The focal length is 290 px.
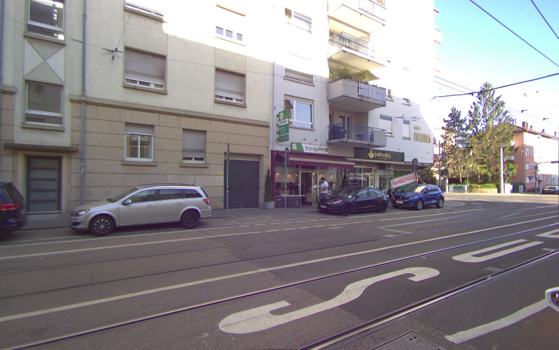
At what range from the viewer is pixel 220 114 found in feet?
48.9

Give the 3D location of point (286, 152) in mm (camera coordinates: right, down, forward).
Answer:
(306, -1441, 17311)

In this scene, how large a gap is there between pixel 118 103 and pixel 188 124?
10.0 feet

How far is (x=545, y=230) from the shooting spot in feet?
29.0

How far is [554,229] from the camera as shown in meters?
9.16

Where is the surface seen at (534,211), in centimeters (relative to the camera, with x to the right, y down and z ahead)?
(1283, 167, 1453)

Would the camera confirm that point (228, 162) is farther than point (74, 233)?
Yes

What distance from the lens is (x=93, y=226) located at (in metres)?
8.70

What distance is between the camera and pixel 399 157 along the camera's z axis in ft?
77.2

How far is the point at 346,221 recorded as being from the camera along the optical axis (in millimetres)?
11032

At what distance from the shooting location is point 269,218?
40.8ft

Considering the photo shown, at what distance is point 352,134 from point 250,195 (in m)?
10.2

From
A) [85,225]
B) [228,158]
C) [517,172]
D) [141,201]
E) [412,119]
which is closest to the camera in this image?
[85,225]

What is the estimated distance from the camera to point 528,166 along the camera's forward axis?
59957mm

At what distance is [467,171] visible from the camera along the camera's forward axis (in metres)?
65.3

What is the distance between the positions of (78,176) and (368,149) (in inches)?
704

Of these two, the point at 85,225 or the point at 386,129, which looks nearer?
the point at 85,225

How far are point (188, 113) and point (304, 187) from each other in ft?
31.4

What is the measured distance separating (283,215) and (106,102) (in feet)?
29.3

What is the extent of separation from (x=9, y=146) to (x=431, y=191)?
21.4m

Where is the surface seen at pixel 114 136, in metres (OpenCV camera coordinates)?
(-7.20, -1.67, 12.38)

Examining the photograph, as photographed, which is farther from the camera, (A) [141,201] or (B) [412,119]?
(B) [412,119]

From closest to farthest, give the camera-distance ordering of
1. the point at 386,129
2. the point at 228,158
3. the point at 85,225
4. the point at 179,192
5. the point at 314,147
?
the point at 85,225, the point at 179,192, the point at 228,158, the point at 314,147, the point at 386,129
